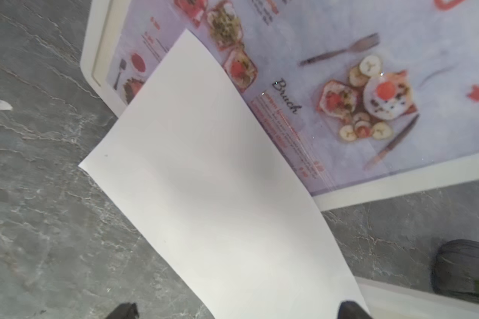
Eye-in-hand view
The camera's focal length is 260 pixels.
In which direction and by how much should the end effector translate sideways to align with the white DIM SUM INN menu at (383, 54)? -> 5.2 cm right
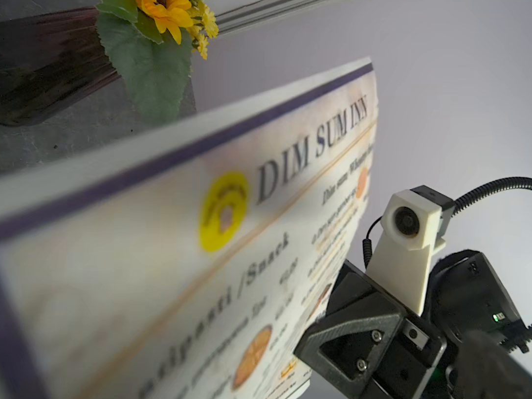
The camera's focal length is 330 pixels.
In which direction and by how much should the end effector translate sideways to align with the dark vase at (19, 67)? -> 27.9 cm left
